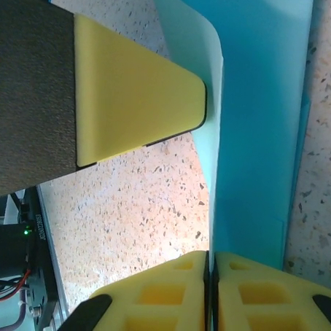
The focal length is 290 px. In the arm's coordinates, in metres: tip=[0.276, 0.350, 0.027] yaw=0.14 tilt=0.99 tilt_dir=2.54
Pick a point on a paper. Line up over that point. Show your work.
Paper: at (265, 127)
Going straight down, the gripper lands at: (241, 258)
Error right in the picture ≈ 0.013 m
Error up in the picture ≈ 0.046 m
Picture right, in the arm's axes = (cos(yaw), sin(yaw)) = (cos(0.14), sin(0.14)) = (0.990, 0.140)
Picture up, in the arm's axes = (-sin(yaw), cos(yaw)) = (-0.140, 0.990)
Move = error right · picture right + error up · picture up = 0.013 · (0.990, 0.140) + 0.046 · (-0.140, 0.990) = (0.006, 0.047) m
Target = tip + move = (0.276, 0.350) + (0.006, 0.047) = (0.282, 0.397) m
Distance to move = √(0.006² + 0.047²) = 0.047 m
Lined up before moving (within 0.02 m)? 0.047 ≥ 0.02, so no
